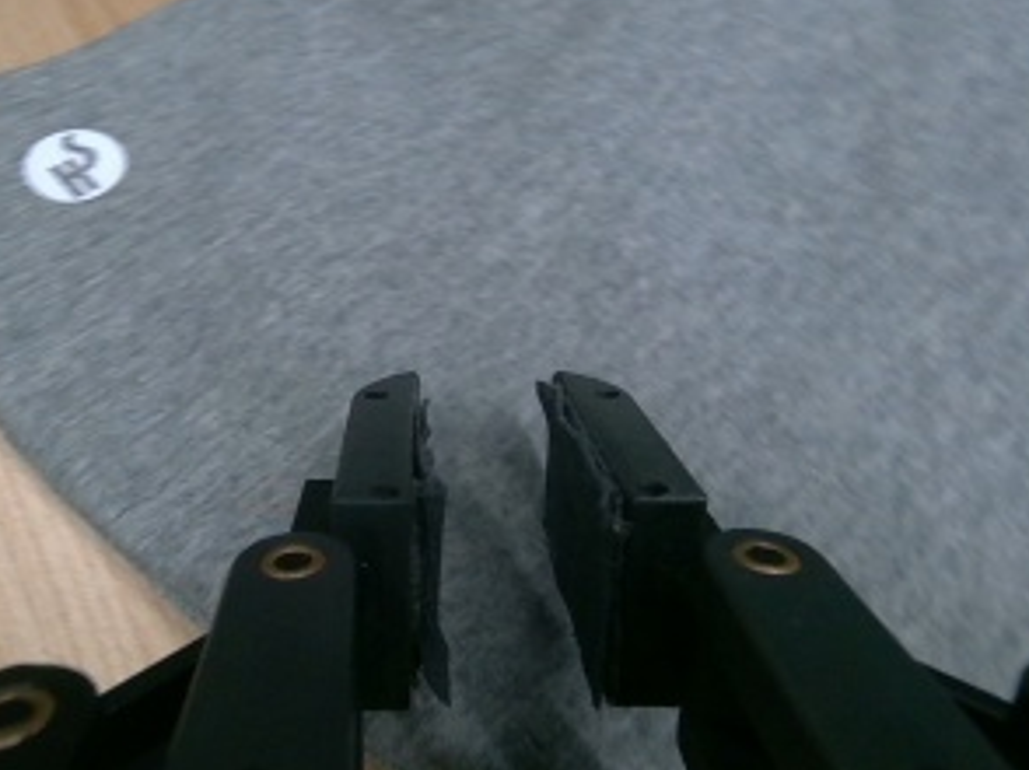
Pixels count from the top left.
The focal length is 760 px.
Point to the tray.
tray not visible

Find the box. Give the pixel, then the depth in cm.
no box in this image

